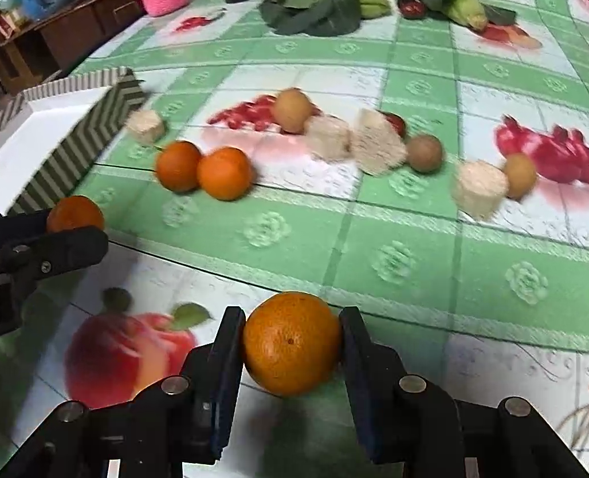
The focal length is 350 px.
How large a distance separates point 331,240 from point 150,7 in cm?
54.0

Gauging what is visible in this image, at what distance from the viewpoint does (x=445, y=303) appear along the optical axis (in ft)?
0.48

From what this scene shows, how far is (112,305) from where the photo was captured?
0.17m

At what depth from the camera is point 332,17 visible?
1.024 ft

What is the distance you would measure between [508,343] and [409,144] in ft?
0.37

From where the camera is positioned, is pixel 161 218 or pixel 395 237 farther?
pixel 161 218

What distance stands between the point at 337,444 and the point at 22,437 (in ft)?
0.56

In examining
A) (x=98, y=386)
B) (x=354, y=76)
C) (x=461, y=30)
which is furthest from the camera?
(x=461, y=30)

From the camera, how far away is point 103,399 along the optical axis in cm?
14.0

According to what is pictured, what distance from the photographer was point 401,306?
0.15 metres

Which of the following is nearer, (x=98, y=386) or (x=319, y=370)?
(x=319, y=370)

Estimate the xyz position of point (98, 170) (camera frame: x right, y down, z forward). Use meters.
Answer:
(-0.153, -0.053, 0.243)

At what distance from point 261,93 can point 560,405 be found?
278mm

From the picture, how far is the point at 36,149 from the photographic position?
0.942 ft

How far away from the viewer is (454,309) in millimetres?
144

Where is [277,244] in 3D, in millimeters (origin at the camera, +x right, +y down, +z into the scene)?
(-8, 3, 178)

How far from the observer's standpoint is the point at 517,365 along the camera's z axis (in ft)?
0.40

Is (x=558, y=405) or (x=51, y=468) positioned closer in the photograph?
(x=51, y=468)

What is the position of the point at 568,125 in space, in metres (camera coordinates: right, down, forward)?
(0.208, -0.084, 0.198)

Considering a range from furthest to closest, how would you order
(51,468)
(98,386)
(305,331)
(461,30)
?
(461,30), (98,386), (305,331), (51,468)

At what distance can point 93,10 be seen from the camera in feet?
3.47

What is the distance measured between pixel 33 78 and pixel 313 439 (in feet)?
7.63

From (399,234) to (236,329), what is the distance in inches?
3.96
